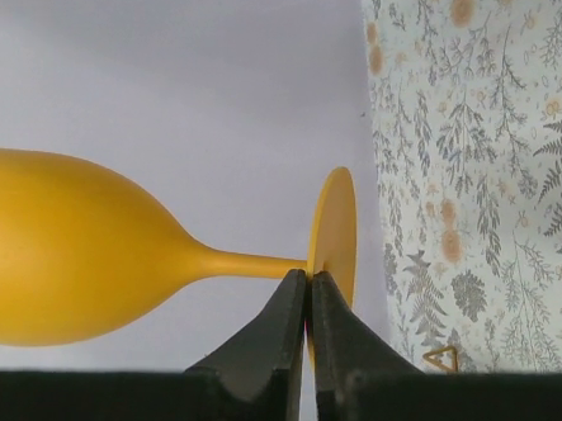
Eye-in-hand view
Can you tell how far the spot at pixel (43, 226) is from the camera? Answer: It's about 6.9in away.
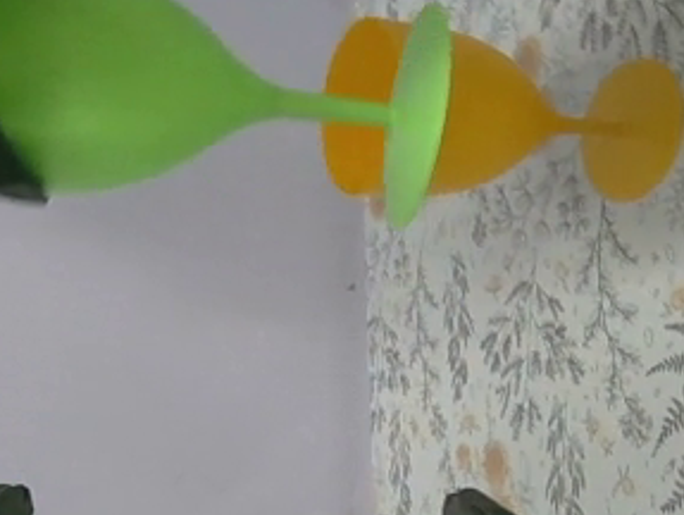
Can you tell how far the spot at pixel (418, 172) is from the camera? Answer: It's about 13.3in away.
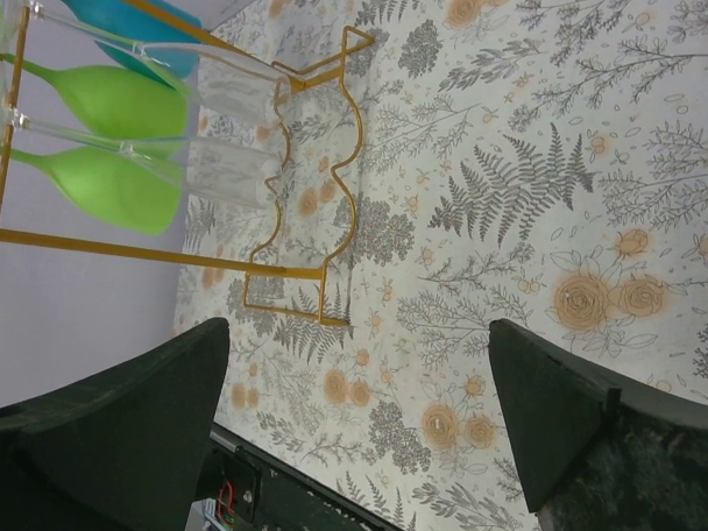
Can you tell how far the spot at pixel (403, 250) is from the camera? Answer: It's about 18.9in away.
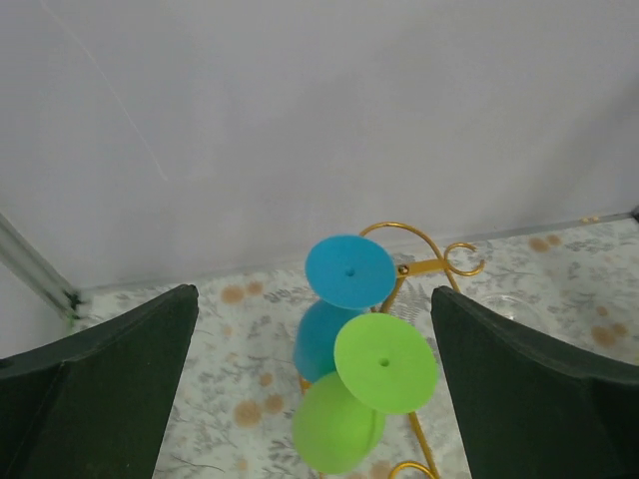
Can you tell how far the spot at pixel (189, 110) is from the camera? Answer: It's about 17.7in away.
